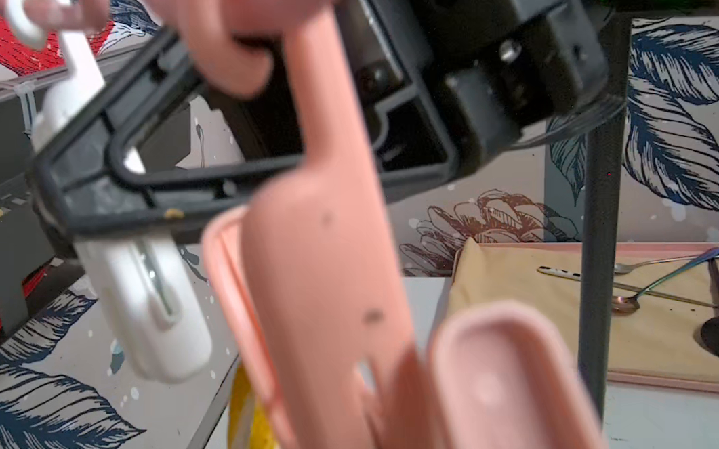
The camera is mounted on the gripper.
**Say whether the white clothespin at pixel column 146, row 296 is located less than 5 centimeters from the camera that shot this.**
no

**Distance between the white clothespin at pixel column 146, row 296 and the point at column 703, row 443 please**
about 56.7 centimeters

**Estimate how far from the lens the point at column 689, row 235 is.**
about 76.8 centimeters

